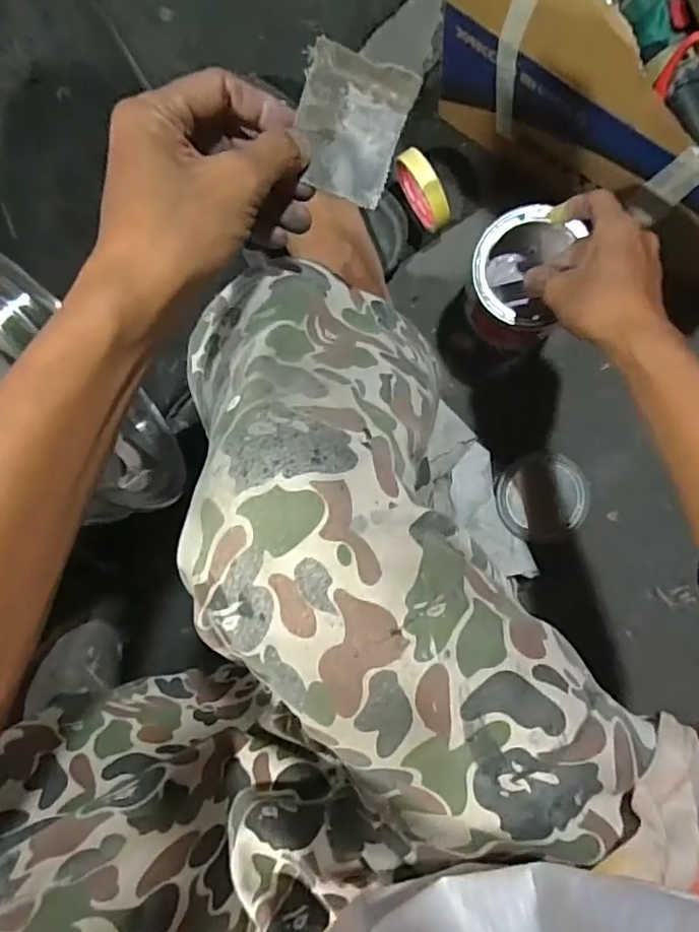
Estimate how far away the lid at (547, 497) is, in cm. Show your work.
Edges: (494, 496), (590, 496)
True span ~ 10.3 cm
Span in the image = 590 - 494 = 96 px
Focal length ~ 590 px
Distance from the camera = focal length * true span / span in the image = 590 * 10.3 / 96 = 63.3 cm
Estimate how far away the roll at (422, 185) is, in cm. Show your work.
Edges: (403, 151), (442, 229)
True span ~ 8.9 cm
Span in the image = sqrt((442 - 403)**2 + (229 - 151)**2) = 87 px
Distance from the camera = focal length * true span / span in the image = 590 * 8.9 / 87 = 60.4 cm
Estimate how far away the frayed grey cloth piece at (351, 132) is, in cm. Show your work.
Edges: (366, 57), (318, 190)
True span ~ 7.2 cm
Span in the image = sqrt((366 - 318)**2 + (190 - 57)**2) = 141 px
Distance from the camera = focal length * true span / span in the image = 590 * 7.2 / 141 = 30.1 cm
